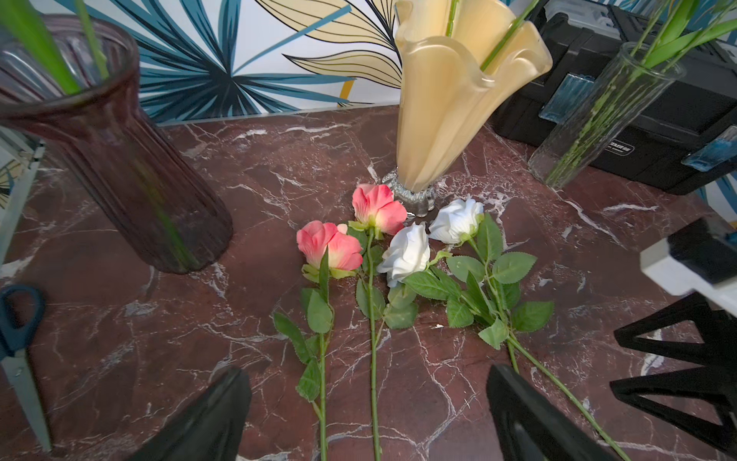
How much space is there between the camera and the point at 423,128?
0.277 m

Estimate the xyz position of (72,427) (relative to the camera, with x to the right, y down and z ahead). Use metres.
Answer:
(-0.270, 0.170, 0.235)

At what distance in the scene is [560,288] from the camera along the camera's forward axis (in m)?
0.378

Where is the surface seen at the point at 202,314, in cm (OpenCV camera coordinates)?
(-19.0, 9.1, 29.6)

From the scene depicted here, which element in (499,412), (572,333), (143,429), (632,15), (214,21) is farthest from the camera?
(632,15)

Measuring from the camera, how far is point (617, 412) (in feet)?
0.997

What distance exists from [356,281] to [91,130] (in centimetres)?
26.8

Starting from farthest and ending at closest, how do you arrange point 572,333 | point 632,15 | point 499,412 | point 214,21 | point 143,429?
point 632,15, point 214,21, point 572,333, point 143,429, point 499,412

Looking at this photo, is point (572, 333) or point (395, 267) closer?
point (395, 267)

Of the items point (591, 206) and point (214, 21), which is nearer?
point (214, 21)

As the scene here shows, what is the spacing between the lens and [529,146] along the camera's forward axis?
533mm

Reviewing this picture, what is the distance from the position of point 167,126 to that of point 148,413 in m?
0.394

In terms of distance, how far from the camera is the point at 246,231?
35.5 cm

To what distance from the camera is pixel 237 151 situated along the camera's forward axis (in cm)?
42.1

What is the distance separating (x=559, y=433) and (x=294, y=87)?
0.543 m

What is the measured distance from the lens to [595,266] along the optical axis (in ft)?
1.331

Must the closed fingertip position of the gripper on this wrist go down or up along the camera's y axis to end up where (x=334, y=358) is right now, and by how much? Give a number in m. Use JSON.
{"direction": "down", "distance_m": 0.087}

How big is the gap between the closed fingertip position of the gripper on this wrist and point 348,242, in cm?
21.7

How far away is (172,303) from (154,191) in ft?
0.444

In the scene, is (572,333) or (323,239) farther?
(572,333)

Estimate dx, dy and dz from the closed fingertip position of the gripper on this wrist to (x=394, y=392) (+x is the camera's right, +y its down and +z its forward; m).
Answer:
(0.029, 0.118, 0.188)

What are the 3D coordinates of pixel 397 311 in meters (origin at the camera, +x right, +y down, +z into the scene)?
(0.036, 0.096, 0.321)

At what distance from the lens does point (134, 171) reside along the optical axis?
0.207 m

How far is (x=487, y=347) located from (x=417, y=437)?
0.426 ft

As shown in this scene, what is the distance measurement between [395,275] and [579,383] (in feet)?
0.851

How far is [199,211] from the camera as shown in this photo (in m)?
0.283

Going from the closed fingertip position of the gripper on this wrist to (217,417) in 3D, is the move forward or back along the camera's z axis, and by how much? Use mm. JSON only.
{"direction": "back", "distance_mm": 20}
